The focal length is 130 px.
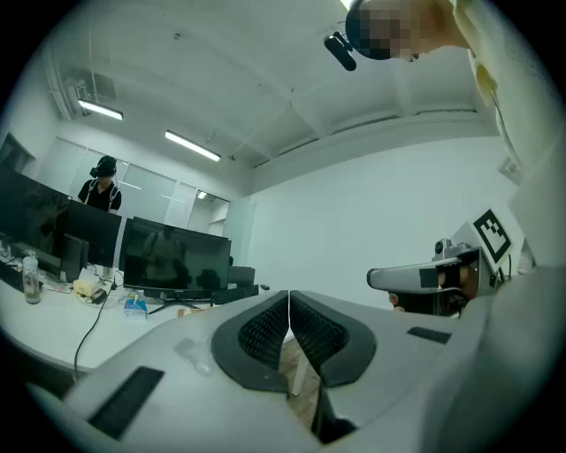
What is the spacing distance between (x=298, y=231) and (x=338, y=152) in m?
1.579

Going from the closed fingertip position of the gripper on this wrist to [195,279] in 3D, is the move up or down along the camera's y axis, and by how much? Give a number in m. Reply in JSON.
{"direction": "down", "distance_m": 0.263}

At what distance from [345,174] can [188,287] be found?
80.92 inches

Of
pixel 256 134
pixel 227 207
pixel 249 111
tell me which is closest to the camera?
pixel 249 111

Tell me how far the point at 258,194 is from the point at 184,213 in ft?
5.714

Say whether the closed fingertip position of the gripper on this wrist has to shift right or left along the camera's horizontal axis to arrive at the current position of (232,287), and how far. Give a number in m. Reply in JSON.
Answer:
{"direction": "left", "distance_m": 0.378}

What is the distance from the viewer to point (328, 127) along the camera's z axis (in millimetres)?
2133

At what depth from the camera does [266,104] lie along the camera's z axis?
73.49 inches

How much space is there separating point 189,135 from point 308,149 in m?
2.766

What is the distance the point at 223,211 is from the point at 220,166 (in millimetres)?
1194

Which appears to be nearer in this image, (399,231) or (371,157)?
(399,231)

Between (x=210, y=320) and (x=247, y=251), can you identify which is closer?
(x=210, y=320)

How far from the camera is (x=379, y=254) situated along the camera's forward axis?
121.5 centimetres

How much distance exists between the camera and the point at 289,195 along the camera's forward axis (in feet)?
7.600

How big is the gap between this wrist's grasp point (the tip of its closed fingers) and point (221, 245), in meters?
0.848

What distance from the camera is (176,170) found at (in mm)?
2378

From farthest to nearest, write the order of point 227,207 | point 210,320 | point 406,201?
point 227,207 > point 406,201 > point 210,320

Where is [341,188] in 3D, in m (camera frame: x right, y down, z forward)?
(0.772, -0.509, 1.690)

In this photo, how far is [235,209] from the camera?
10.194 ft

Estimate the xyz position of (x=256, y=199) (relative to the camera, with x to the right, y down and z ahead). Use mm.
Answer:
(-661, -599, 2994)

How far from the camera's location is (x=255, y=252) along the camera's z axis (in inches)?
99.50

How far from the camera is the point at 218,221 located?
136.94 inches

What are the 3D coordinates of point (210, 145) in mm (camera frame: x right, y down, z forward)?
(-1887, -2048, 2853)

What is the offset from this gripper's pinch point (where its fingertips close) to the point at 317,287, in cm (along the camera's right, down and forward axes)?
(39.9, 72.7, 146.3)

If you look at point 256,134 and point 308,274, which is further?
point 256,134

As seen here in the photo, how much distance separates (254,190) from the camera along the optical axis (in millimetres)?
3638

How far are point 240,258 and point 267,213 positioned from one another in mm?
1079
